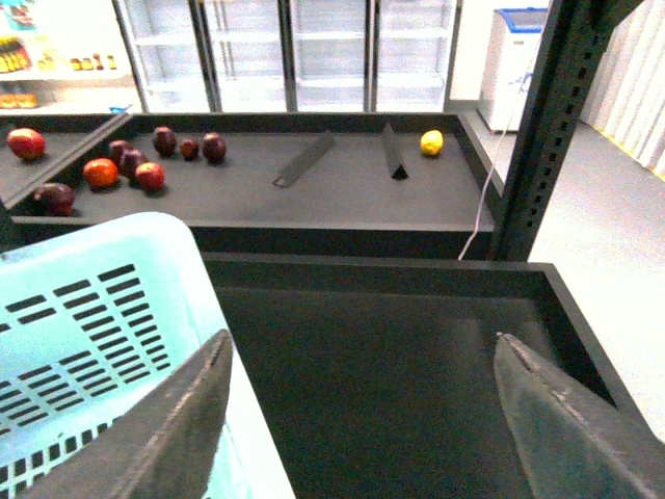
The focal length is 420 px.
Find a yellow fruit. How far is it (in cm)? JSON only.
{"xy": [430, 143], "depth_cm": 127.9}
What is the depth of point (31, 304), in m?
0.275
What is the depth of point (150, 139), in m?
1.445
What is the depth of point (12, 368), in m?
0.307
